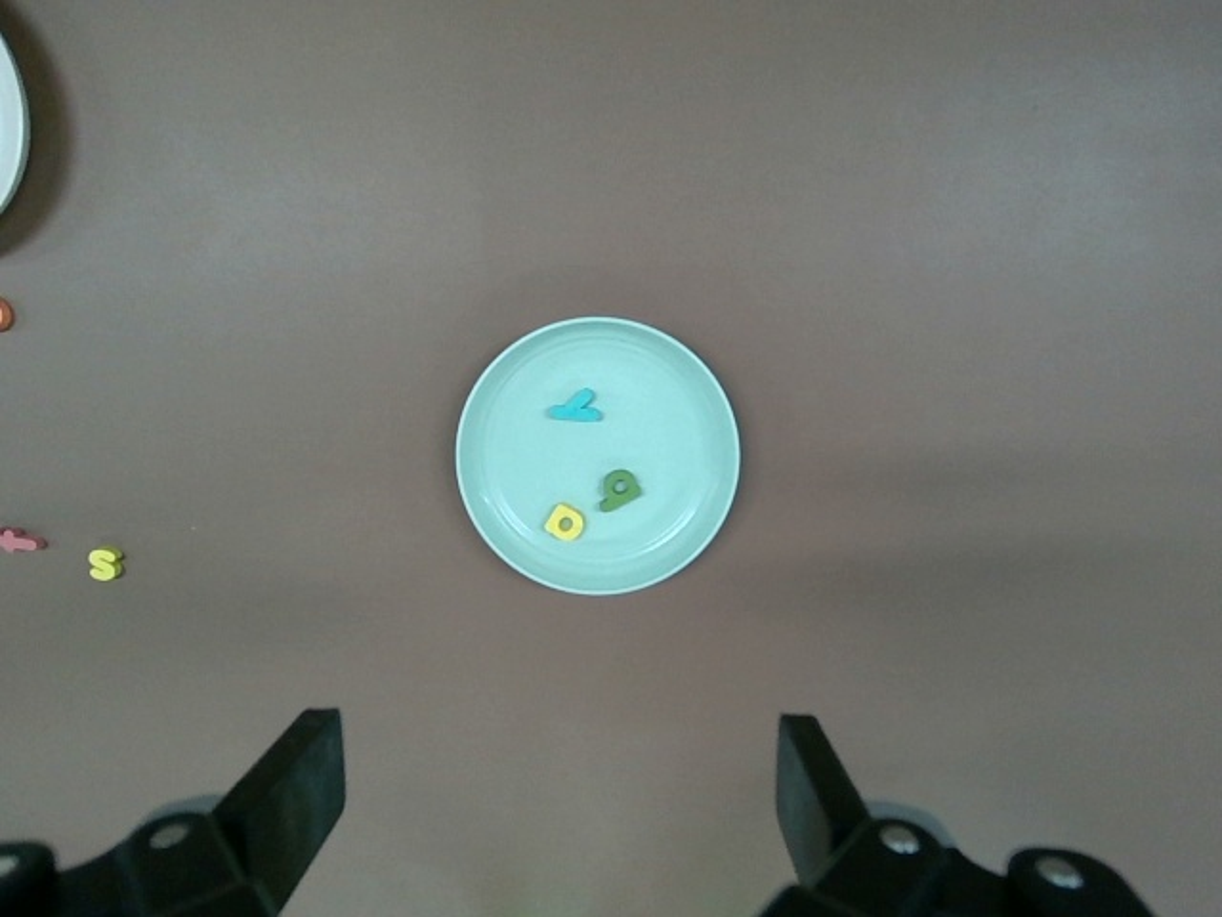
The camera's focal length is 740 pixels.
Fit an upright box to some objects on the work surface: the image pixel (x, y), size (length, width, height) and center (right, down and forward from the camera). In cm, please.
light blue plate: [571, 404], [19.4, 19.3, 2.0], [-0.9, 0.0, 53.2] cm

